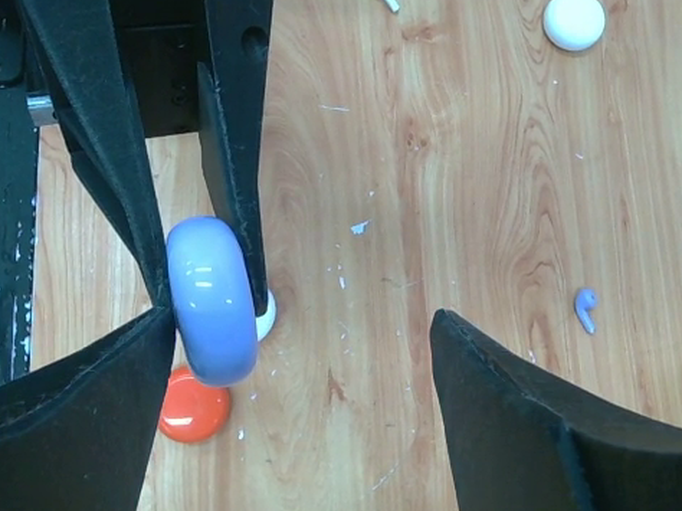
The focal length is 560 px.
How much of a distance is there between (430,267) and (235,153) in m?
0.278

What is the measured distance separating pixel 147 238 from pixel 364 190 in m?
0.275

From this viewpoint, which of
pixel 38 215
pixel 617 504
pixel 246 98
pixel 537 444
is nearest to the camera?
pixel 617 504

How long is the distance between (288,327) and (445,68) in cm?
23.8

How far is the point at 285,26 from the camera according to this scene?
428 millimetres

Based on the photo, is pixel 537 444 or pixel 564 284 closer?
pixel 537 444

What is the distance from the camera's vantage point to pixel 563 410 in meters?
0.083

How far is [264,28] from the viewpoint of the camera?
0.152 m

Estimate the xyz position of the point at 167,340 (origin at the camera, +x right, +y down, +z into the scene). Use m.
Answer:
(-0.045, 0.022, 0.143)

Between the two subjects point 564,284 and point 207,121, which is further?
point 564,284

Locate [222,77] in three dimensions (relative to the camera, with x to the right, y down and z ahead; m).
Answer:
(-0.033, -0.049, 0.152)

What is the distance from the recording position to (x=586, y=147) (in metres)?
0.454

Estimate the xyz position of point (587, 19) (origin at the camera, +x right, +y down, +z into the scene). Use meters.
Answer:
(0.198, -0.189, 0.449)

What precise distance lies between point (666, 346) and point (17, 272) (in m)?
0.479

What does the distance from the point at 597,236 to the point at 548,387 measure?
0.388 meters

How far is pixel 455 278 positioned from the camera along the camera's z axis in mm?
419

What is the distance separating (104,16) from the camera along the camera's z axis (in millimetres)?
136

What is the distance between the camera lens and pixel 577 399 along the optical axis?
0.292 feet

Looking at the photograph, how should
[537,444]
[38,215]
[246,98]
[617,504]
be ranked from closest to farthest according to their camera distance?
1. [617,504]
2. [537,444]
3. [246,98]
4. [38,215]

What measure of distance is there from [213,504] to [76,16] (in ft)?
1.061

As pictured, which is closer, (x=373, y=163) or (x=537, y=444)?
(x=537, y=444)

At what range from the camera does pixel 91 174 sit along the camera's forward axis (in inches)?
7.08

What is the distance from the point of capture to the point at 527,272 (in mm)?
429
